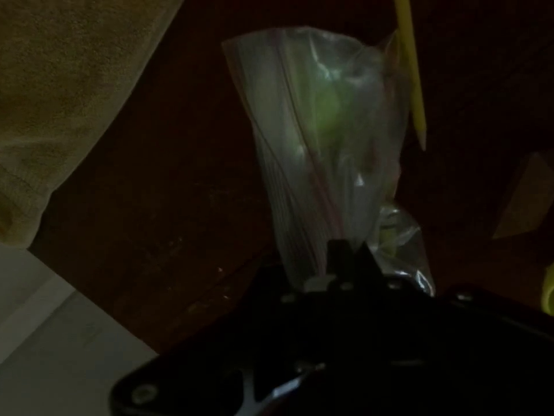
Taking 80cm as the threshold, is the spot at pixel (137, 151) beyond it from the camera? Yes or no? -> no
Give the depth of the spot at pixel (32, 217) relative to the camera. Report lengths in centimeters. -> about 47cm
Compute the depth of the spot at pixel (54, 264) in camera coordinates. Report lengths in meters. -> about 0.54m
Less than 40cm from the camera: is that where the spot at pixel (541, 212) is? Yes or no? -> yes
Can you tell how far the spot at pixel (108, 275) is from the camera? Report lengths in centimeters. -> about 51cm
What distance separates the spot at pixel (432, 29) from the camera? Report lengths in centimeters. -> about 24cm
